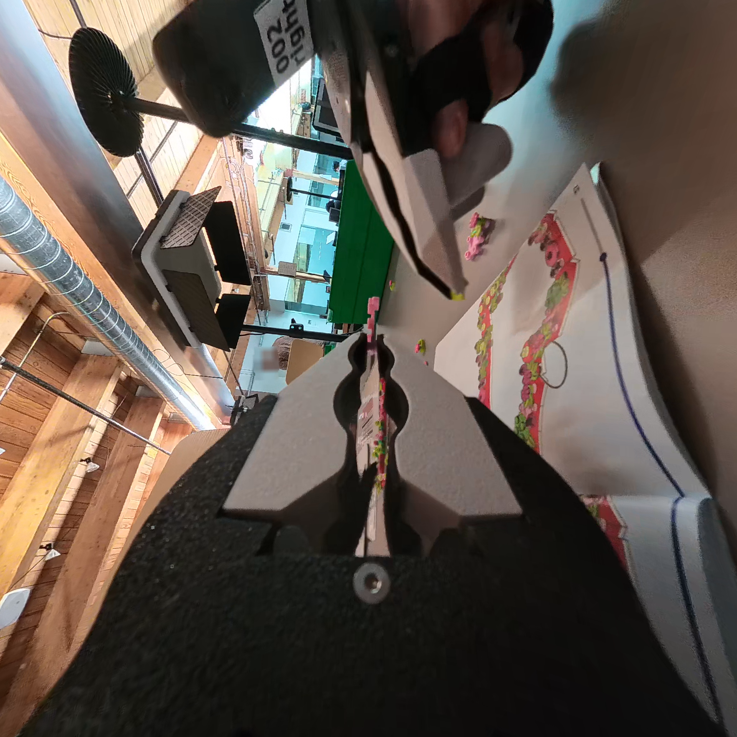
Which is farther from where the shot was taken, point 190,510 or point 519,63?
point 519,63

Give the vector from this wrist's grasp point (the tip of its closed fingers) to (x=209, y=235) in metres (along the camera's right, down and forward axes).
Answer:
(-0.357, -0.284, 0.543)

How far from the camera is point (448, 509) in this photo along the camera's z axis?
0.211 ft

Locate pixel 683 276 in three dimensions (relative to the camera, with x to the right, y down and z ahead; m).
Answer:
(0.092, -0.027, 0.090)

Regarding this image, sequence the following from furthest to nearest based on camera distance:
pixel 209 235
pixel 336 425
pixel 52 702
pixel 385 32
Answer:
pixel 209 235 > pixel 385 32 > pixel 336 425 > pixel 52 702

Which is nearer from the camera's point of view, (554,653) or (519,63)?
(554,653)

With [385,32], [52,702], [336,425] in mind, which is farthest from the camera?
[385,32]

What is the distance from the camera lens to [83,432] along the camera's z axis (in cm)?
301.1

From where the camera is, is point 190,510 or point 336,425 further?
point 336,425

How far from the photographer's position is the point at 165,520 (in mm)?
62

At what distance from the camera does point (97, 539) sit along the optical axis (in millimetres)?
3621

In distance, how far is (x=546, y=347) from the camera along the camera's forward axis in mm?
135

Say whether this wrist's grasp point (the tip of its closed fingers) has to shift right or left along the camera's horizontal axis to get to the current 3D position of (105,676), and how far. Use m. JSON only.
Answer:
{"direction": "left", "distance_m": 0.036}

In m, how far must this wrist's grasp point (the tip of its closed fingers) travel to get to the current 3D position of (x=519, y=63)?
0.161

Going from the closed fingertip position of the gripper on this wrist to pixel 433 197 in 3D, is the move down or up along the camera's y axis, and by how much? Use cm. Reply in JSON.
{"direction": "up", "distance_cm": 6.1}

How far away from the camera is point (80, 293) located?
2214 millimetres

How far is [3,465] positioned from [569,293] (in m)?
4.145

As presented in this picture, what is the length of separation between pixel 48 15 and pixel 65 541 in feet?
16.197

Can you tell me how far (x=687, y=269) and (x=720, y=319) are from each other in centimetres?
1.8

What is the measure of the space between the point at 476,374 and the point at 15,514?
13.432 ft

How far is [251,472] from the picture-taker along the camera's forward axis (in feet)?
0.235

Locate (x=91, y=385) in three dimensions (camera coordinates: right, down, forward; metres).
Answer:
(-2.874, 0.173, 3.209)

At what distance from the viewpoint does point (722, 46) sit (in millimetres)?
88

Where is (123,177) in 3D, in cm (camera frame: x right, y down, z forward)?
(-282.5, -220.5, 357.0)

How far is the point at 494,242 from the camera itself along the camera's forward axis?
0.203 metres

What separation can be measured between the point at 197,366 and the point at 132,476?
160.7cm
